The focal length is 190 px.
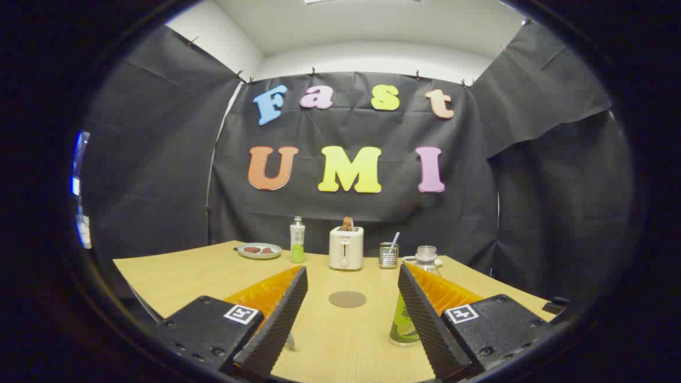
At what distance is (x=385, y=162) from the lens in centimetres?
101.7

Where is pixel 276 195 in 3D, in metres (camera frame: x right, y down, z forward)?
(-0.361, 0.023, 1.030)

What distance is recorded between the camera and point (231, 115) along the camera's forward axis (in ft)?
3.793

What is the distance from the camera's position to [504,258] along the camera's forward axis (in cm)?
63.4

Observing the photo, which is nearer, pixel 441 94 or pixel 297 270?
pixel 297 270

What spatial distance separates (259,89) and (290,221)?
1.227 m

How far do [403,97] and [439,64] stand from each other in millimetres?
729

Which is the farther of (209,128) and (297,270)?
(209,128)

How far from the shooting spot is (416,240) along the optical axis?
3.014 feet

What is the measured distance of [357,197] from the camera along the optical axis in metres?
0.999

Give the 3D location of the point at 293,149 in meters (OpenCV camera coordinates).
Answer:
(-0.281, -0.283, 1.080)

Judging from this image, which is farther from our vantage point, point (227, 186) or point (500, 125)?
point (227, 186)

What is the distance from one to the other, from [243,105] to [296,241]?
49.90 inches

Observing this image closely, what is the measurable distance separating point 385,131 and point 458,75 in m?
1.013

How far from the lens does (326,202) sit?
1.007 meters

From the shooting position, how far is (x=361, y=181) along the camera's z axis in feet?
3.325

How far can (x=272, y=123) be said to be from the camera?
1136 millimetres

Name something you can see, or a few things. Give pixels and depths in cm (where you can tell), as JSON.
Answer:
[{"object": "toaster", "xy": [346, 247], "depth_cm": 64.6}, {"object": "table", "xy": [168, 281]}]
